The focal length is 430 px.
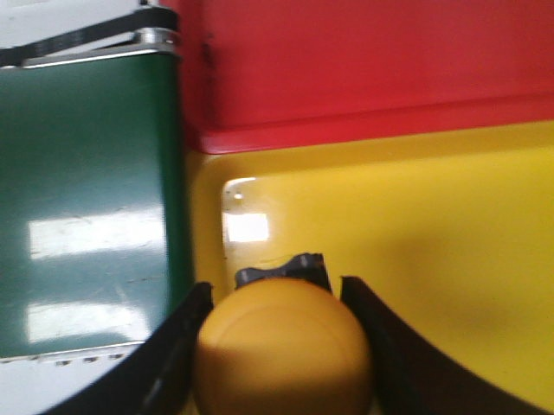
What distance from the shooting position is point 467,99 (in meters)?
0.284

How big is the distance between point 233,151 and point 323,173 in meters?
0.065

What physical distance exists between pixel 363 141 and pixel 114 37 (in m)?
0.152

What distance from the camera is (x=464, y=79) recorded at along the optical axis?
28.7cm

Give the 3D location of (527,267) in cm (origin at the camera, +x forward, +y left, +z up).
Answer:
(27.6, -16.2, -4.5)

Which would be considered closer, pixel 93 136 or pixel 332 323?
pixel 332 323

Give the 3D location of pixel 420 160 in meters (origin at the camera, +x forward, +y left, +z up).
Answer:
(0.284, -0.097, 0.025)

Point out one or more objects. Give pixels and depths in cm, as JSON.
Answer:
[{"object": "yellow tray", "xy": [433, 242], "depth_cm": 28.1}, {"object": "red tray", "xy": [373, 69], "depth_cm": 29.1}, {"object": "yellow-capped button", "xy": [284, 349], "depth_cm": 8.1}]

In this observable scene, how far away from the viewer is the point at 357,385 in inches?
3.20

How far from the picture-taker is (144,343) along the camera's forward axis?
0.084 meters

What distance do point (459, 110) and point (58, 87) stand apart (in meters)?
0.226

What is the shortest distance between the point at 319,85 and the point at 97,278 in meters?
0.185

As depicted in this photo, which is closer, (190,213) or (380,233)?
(190,213)

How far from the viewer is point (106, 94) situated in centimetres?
22.7

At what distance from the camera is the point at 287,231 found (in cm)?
28.6

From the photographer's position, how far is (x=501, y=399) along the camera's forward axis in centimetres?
6.3

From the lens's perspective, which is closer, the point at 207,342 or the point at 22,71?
the point at 207,342

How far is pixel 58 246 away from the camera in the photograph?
0.734ft
